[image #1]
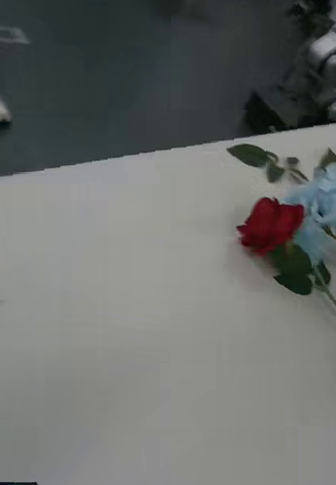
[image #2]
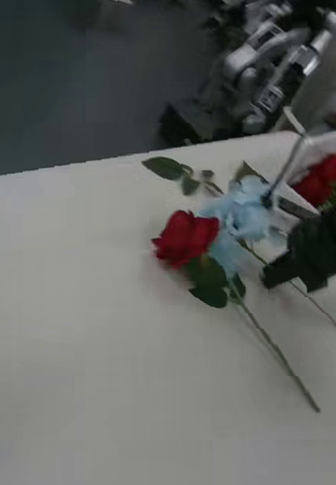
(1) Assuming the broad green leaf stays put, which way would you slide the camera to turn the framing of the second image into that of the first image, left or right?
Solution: left
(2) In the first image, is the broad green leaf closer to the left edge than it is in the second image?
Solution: no
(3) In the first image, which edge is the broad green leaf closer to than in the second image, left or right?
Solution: right
